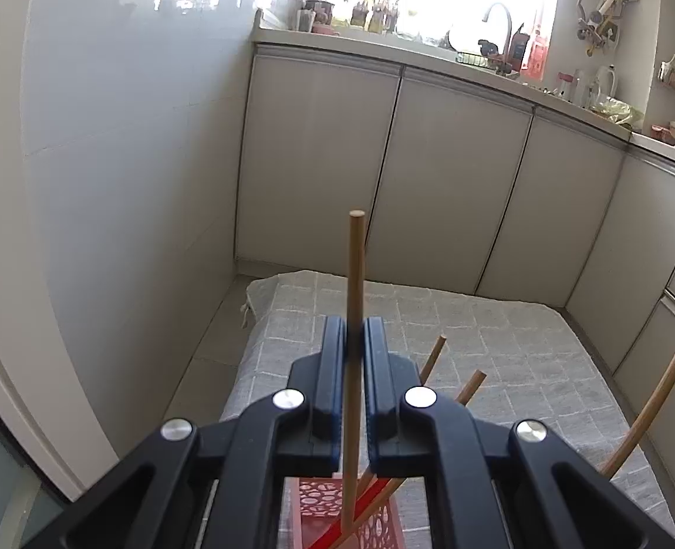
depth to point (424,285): 1115 millimeters
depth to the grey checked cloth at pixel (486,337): 570 millimeters
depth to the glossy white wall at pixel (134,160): 419 millimeters
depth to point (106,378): 434 millimeters
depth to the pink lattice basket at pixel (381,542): 214 millimeters
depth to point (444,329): 575 millimeters
